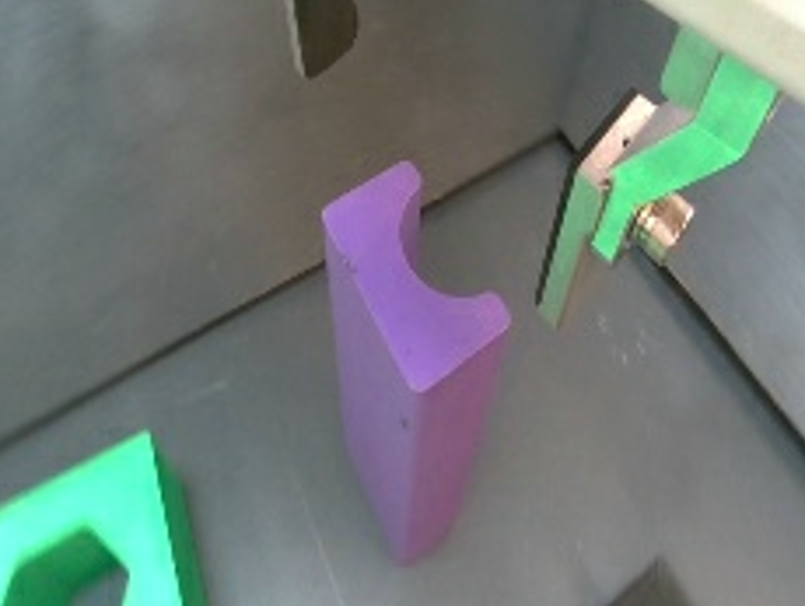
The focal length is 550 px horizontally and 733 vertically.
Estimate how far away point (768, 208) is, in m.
0.32
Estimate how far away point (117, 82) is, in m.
0.29
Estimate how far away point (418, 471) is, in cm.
19.1
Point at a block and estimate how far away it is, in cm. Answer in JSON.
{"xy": [418, 362], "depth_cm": 15.6}
